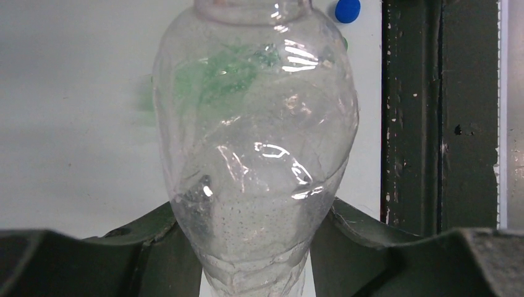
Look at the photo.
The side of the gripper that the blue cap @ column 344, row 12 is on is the right.
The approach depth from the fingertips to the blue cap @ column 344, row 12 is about 10.3 inches.
